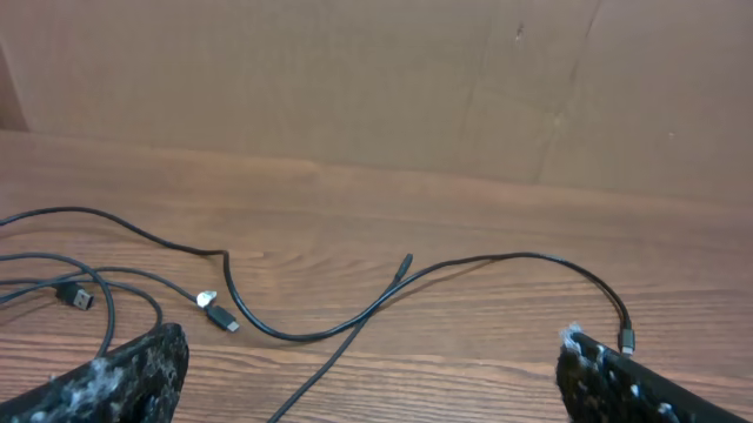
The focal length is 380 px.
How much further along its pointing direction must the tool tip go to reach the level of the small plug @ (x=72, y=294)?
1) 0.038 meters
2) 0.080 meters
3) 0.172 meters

3)

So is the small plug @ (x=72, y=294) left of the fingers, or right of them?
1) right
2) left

2)

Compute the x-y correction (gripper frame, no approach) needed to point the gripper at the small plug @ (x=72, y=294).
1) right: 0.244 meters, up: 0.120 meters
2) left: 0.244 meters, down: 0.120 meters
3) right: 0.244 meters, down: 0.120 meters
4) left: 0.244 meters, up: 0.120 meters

2)

